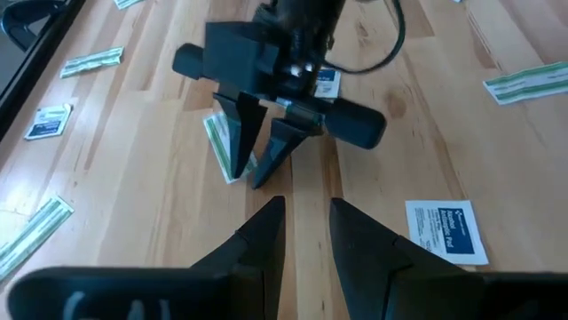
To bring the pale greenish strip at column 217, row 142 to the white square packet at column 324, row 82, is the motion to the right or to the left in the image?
right
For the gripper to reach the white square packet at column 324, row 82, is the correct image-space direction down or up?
up
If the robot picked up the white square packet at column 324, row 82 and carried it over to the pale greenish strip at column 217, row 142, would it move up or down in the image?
down
